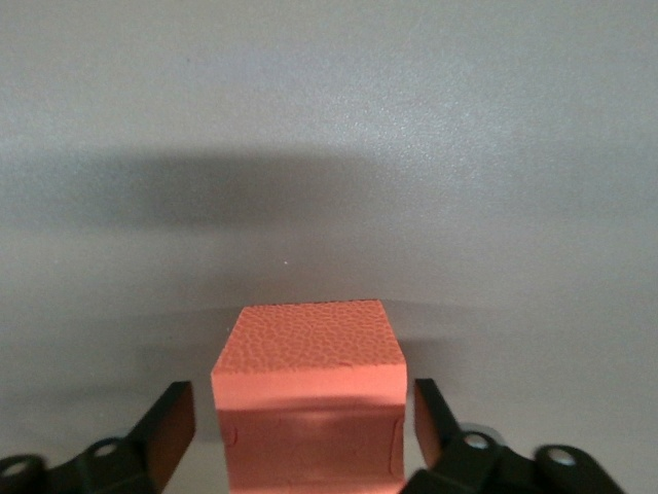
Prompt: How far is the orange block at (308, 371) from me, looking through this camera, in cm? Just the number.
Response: 12.1

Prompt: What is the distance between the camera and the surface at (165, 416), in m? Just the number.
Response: 0.127

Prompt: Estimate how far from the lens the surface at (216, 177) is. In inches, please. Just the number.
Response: 6.3

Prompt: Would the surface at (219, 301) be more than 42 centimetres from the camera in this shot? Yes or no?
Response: no

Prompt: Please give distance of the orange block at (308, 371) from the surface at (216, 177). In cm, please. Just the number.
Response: 8.7

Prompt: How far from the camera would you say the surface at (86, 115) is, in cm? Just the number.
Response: 15.5

